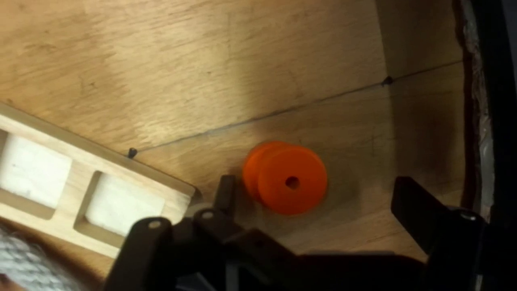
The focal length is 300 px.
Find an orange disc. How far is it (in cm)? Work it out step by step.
Location: (284, 172)
Opposite edges: (243, 169), (326, 188)
Size in pixels = sqrt((326 - 243)^2 + (188 - 169)^2) = 85 px
Real size ≈ 4.5 cm
Distance from the camera = focal length * real size / size in pixels = 300 * 4.5 / 85 = 15.9 cm
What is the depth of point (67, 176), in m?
0.166
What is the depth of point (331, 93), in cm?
16.1
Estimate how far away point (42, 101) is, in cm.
15.6
